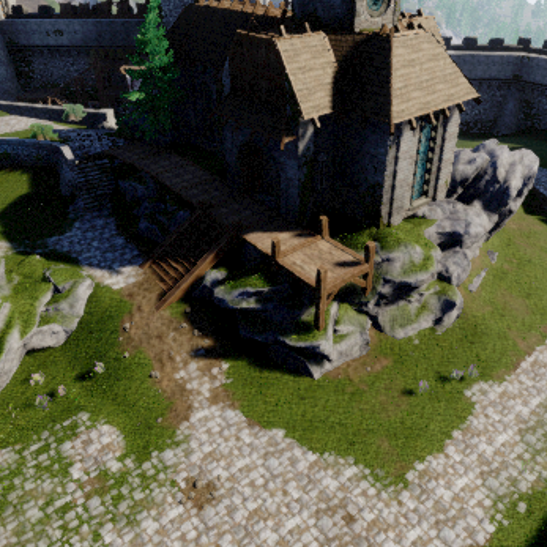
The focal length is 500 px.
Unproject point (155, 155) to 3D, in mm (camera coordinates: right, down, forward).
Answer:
(-7999, -8094, 33354)

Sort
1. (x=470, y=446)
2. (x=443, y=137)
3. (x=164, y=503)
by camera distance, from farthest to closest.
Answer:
(x=443, y=137) → (x=470, y=446) → (x=164, y=503)

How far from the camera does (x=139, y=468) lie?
19657 mm

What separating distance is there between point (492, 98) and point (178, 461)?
1950 inches

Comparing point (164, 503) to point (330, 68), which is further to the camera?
point (330, 68)

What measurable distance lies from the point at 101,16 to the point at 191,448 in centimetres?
4743

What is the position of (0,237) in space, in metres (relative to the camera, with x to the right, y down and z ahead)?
(-15.42, -2.20, 28.72)

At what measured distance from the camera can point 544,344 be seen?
24615mm

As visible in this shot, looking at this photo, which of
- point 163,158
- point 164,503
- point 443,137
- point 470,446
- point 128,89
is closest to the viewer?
point 164,503

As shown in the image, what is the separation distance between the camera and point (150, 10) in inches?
1167

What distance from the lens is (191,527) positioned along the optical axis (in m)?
18.0

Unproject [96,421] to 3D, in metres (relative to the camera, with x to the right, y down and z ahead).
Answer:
(-6.97, 5.67, 21.20)

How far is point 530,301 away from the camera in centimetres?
2697

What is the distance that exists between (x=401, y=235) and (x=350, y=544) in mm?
12932

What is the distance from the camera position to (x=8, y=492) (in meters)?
19.0

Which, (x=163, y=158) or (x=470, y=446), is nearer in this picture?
(x=470, y=446)

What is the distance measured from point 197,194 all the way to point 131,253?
4.86 metres

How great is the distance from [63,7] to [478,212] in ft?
154

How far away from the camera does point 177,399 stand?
2203cm

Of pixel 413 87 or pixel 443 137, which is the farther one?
pixel 443 137

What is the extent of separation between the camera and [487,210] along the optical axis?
28.0 metres

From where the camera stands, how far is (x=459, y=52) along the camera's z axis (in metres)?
49.5

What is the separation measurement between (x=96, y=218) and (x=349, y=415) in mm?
18792
